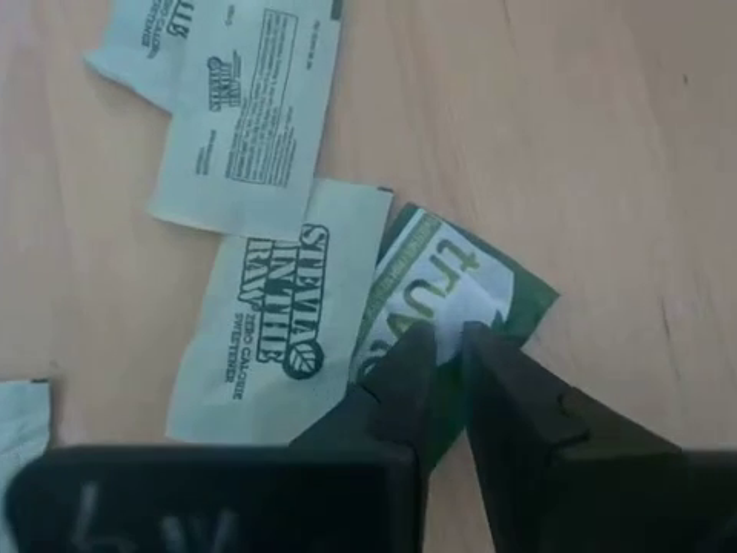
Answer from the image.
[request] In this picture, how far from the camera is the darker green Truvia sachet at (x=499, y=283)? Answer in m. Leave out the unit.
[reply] 0.102
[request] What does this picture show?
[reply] A dark gripper is reaching over a pale wooden surface where several sweetener packets lie, with its fingers at a green one.
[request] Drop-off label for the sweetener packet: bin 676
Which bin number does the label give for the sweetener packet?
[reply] Bin 676
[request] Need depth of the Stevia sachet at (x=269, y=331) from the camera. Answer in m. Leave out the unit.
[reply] 0.103
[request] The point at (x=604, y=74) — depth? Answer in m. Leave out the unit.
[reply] 0.107
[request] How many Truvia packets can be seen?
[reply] One
